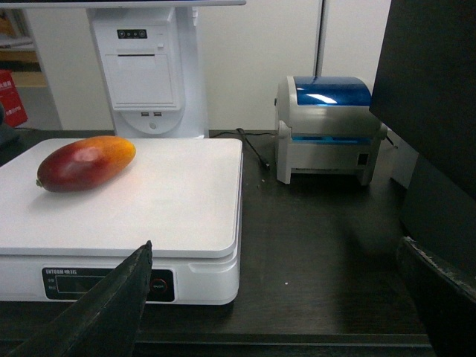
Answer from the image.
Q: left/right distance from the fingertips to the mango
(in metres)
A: Left: 0.198 metres
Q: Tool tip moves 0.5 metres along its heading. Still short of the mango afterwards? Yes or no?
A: No
